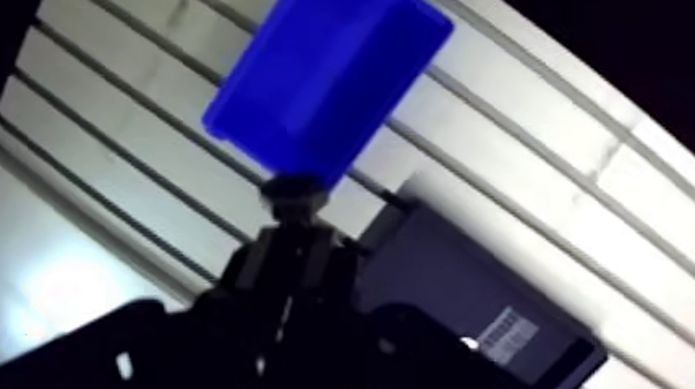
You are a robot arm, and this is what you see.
Operator: Camera-wise, the point at (34, 180) or the point at (289, 201), which is closer?
Robot: point at (289, 201)
Operator: Camera-to-point at (687, 282) range, in cm?
Robot: 47.7
Operator: For this image, determine the depth of the point at (503, 229). Measure in cm.
Robot: 48.3
Operator: How much distance separates the camera from the point at (277, 54), in cm?
Robot: 46.0
Operator: What distance separates the point at (370, 164) from the camera, in cm?
Robot: 48.2
